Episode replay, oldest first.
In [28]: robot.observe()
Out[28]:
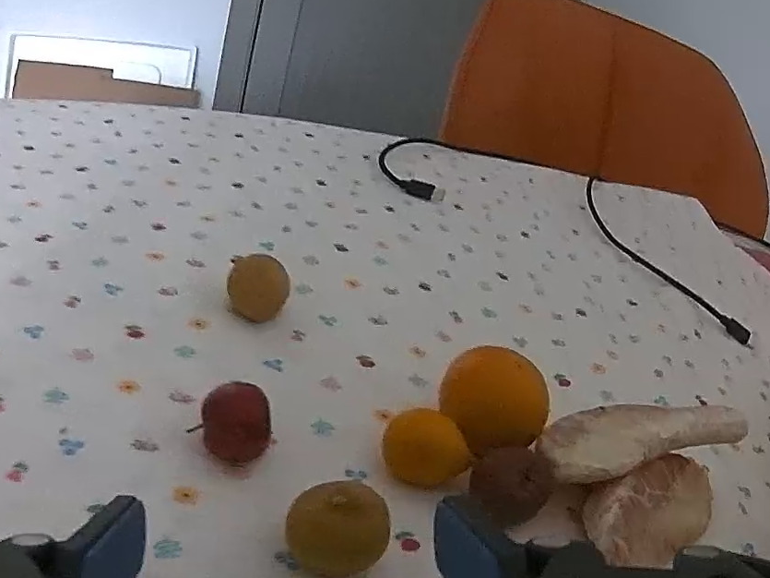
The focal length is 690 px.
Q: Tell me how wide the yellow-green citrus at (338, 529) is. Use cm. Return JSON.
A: {"answer_cm": 2.8}
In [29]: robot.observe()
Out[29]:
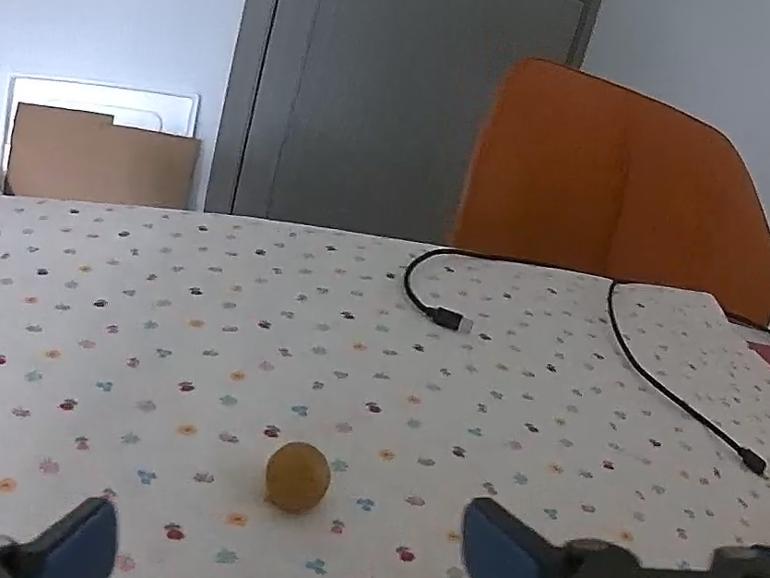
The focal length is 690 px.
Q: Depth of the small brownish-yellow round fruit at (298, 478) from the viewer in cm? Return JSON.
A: {"answer_cm": 25.2}
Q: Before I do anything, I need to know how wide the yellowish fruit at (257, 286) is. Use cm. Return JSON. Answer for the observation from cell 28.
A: {"answer_cm": 2.5}
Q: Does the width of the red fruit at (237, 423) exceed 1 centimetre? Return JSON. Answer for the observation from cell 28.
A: {"answer": true}
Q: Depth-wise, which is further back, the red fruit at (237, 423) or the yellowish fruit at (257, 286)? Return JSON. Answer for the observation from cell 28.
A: {"answer": "yellowish fruit"}
